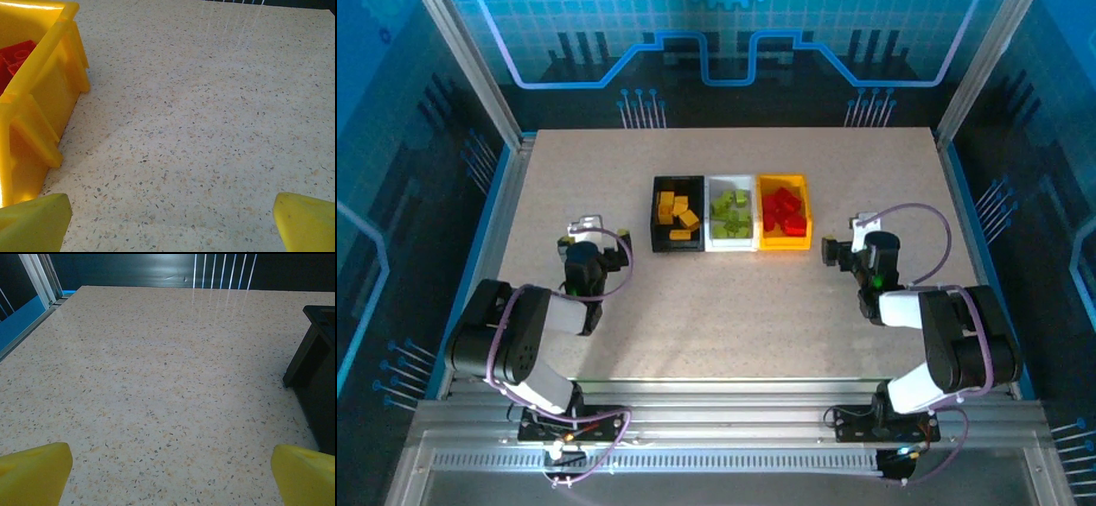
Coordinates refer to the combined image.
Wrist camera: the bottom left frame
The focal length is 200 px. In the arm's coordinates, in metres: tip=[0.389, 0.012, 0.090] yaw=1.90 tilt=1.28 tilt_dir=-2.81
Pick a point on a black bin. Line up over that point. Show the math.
Black bin: at (317, 359)
Where the gripper would land: (170, 505)
Error right in the image ≈ 0.129 m
Error up in the image ≈ 0.101 m
Image right, in the arm's axes = (cos(yaw), sin(yaw)) = (cos(1.90), sin(1.90)) = (-0.323, 0.946)
Image up, in the arm's axes = (-sin(yaw), cos(yaw)) = (-0.946, -0.323)
Move = error right × image right + error up × image up = 0.129 × (-0.323, 0.946) + 0.101 × (-0.946, -0.323) = (-0.137, 0.089) m
Target = tip + move = (0.389, 0.012) + (-0.137, 0.089) = (0.252, 0.101) m
Distance to move = √((-0.137)² + 0.089²) = 0.163 m
Already lined up (within 0.02 m)? 0.163 ≥ 0.02, so no
